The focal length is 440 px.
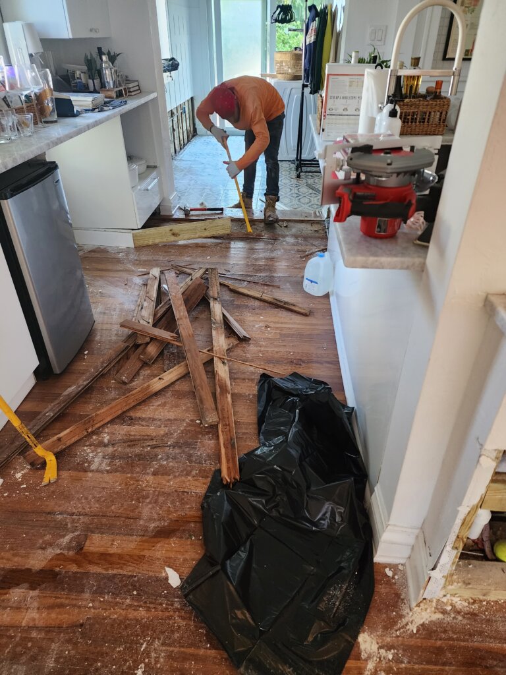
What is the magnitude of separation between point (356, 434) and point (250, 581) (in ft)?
2.38

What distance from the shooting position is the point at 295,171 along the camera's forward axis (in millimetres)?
5215

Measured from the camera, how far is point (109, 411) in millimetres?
1852

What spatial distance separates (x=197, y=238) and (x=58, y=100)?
51.6 inches

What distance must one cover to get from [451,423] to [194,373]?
121 centimetres

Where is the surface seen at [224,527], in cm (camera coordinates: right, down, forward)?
(-9, 58, 134)

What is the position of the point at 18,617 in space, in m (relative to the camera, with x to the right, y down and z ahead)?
(-0.65, 0.77, 1.21)

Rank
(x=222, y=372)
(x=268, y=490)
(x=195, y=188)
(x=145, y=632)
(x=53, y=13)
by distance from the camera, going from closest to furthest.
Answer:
(x=145, y=632)
(x=268, y=490)
(x=222, y=372)
(x=53, y=13)
(x=195, y=188)

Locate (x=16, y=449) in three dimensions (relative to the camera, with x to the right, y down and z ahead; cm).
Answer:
(-93, 44, 172)

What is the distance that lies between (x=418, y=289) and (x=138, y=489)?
3.83 ft

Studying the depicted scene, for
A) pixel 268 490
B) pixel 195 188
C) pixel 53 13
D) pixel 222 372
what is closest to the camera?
pixel 268 490

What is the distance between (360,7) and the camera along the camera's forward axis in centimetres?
340

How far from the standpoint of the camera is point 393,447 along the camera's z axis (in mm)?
1214

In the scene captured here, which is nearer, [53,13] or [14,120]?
[14,120]

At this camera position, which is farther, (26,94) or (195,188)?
(195,188)

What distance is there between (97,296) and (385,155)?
2.23 meters

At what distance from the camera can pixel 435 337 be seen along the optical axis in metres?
0.91

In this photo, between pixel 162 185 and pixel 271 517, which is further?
pixel 162 185

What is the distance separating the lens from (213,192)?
456 cm

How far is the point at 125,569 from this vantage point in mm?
1324

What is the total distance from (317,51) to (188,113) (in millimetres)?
3080

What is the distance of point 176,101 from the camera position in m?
5.68

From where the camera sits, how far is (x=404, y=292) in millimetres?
1152
